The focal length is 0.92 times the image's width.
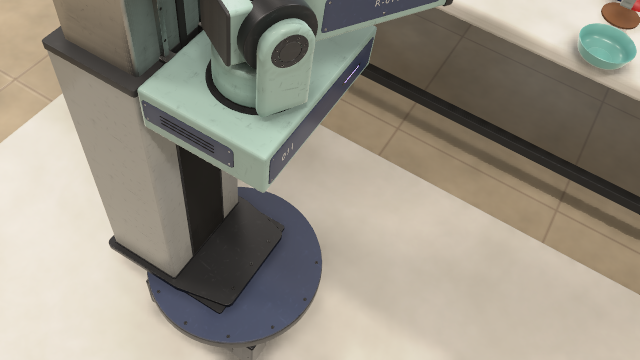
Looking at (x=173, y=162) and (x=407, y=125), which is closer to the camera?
(x=173, y=162)

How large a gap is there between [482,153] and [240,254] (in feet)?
3.338

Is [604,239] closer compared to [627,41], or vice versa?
[627,41]

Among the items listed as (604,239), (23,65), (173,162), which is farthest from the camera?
(23,65)

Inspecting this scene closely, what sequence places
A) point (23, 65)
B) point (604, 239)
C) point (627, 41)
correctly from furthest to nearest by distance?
point (23, 65) → point (604, 239) → point (627, 41)

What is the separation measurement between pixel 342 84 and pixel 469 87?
1389 mm

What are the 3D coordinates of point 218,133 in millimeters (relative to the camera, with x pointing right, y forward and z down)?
(-146, 855, -67)

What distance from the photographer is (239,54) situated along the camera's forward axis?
0.801 metres

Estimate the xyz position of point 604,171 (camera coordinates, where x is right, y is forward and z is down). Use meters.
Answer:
(1.005, 2.095, -0.030)

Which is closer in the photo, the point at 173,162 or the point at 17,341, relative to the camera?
the point at 173,162

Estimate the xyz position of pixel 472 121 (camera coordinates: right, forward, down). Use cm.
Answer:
(46.7, 181.7, -17.9)

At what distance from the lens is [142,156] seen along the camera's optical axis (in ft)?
3.392

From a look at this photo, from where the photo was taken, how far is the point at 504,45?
242.2 centimetres

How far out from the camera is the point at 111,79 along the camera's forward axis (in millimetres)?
897

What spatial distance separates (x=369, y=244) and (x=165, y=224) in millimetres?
729

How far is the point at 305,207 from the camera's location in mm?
1825

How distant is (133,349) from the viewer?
1526mm

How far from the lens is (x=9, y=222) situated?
1.692m

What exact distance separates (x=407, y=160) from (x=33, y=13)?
1.507 meters

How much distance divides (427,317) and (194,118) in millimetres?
1047

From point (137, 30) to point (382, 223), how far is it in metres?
1.131

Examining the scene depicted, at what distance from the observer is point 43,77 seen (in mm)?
2068

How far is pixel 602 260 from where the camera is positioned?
6.179 ft
